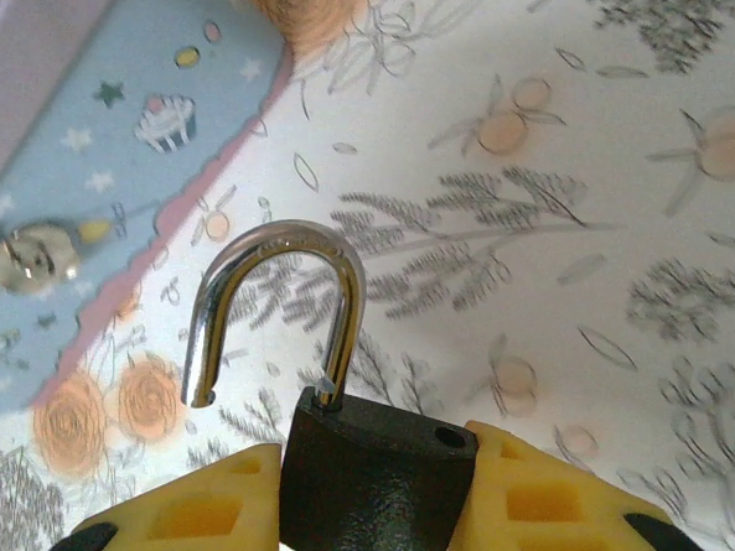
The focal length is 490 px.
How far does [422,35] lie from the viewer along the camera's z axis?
0.130 metres

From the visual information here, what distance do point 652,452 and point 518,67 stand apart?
0.312 ft

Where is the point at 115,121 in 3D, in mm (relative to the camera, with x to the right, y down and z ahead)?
(-61, -37, 115)

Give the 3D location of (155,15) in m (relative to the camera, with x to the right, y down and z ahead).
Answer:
(-0.046, -0.056, 0.103)

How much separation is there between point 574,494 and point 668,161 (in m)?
0.077

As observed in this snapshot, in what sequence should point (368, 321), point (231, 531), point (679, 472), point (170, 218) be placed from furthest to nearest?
point (170, 218) → point (368, 321) → point (679, 472) → point (231, 531)

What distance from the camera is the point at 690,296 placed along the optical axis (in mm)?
104

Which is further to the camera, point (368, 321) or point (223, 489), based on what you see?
point (368, 321)

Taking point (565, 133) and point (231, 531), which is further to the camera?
point (565, 133)

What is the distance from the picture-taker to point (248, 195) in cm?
15.0

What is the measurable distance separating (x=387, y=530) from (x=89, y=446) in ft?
0.467

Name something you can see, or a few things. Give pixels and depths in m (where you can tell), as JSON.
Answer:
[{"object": "pale blue tin", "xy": [109, 145], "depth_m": 0.118}, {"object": "padlock", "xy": [376, 479], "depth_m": 0.078}, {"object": "shackle", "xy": [277, 294], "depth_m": 0.144}, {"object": "silvery hasp", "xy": [10, 256]}]

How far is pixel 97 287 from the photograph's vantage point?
0.502 feet

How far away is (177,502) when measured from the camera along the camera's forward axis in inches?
2.76

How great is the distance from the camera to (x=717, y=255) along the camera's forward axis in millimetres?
103

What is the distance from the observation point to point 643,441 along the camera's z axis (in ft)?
0.349

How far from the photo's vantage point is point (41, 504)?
18.2 centimetres

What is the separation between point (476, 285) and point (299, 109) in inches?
2.91
